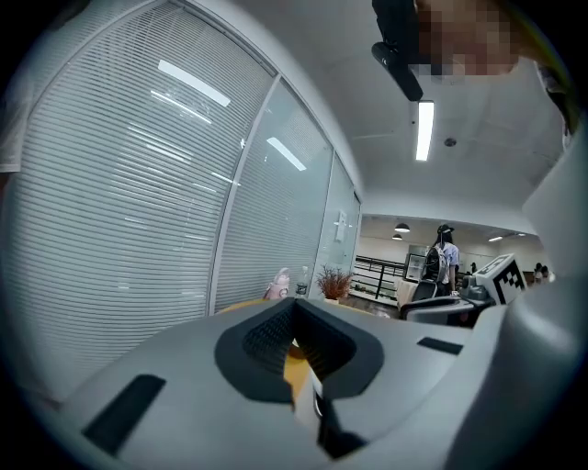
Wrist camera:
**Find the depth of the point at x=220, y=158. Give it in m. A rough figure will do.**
0.57 m

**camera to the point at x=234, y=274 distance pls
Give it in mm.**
724 mm

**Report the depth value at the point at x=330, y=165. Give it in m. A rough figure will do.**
1.47 m

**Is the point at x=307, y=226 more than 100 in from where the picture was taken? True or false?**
false

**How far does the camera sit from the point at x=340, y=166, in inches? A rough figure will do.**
68 in

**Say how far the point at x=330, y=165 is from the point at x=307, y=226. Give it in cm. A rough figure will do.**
81 cm

